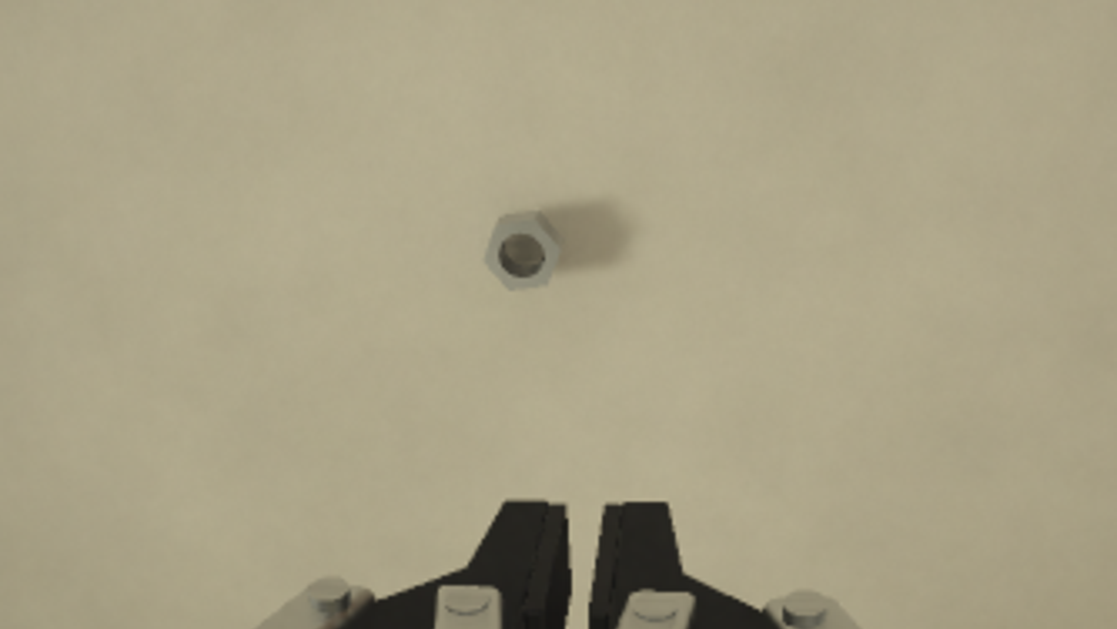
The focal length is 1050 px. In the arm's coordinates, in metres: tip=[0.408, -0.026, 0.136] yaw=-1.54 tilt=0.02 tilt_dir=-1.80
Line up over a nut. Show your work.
Nut: at (520, 272)
Going straight down, the gripper lands at: (615, 325)
Offset right in the picture: about -0.018 m
Offset up in the picture: about 0.013 m
Picture right, in the arm's axes = (cos(yaw), sin(yaw)) = (cos(-1.54), sin(-1.54)) = (0.031, -1.000)
Picture up, in the arm's axes = (-sin(yaw), cos(yaw)) = (1.000, 0.031)
Move = offset right * picture right + offset up * picture up = -0.018 * (0.031, -1.000) + 0.013 * (1.000, 0.031) = (0.012, 0.018) m
New position = tip + move = (0.408, -0.026) + (0.012, 0.018) = (0.420, -0.008) m
Length of the move = sqrt(0.012^2 + 0.018^2) = 0.022 m
Lined up already (within 0.02 m)? 0.022 >= 0.02, so no
